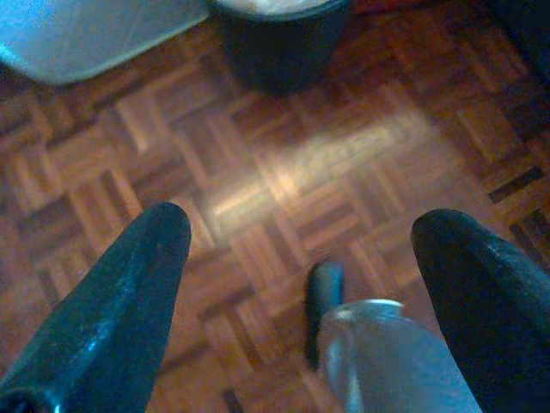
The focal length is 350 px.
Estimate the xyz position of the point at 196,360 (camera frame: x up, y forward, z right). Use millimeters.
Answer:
(-288, 652, -148)

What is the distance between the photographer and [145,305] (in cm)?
6.8

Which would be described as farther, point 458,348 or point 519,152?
point 519,152

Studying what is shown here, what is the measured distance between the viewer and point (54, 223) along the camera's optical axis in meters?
0.694

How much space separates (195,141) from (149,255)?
2.136 feet

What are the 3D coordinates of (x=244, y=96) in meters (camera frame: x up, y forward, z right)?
(0.220, 0.691, -0.061)

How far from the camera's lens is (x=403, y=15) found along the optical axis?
2.295 ft

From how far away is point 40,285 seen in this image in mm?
681

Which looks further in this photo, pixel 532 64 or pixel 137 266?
pixel 532 64

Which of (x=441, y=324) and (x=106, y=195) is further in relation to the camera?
(x=106, y=195)

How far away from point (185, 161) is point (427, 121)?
0.487 metres

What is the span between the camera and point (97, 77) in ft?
2.281

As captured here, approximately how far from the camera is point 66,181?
2.298 ft

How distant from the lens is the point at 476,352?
7.3 cm

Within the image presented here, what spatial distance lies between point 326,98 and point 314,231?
0.861 feet

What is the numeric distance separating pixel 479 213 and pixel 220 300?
1.744 ft

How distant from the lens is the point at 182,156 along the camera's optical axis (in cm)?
69.0
